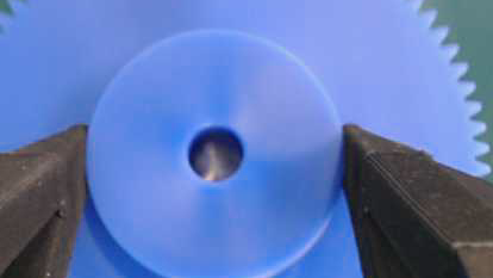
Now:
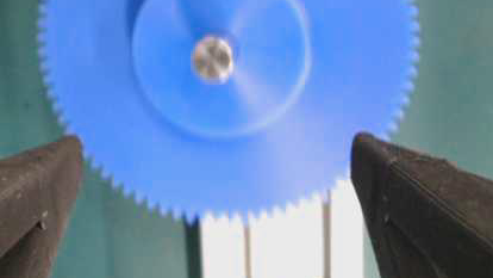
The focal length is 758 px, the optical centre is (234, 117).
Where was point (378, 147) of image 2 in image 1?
on the gripper
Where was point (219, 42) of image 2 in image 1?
moved
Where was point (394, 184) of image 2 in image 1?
on the gripper
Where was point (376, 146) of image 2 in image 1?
on the gripper
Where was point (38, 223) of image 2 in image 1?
on the gripper
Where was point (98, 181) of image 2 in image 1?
hidden
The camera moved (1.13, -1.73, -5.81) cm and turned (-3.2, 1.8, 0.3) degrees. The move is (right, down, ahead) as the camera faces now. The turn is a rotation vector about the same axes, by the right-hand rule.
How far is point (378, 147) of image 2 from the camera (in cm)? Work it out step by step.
Match in image 1: it moves with the camera, so can't triangulate
Estimated depth ≈ 14.9 cm
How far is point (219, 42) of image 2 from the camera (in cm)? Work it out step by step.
Match in image 1: it moved, so can't triangulate
Estimated depth ≈ 20.0 cm
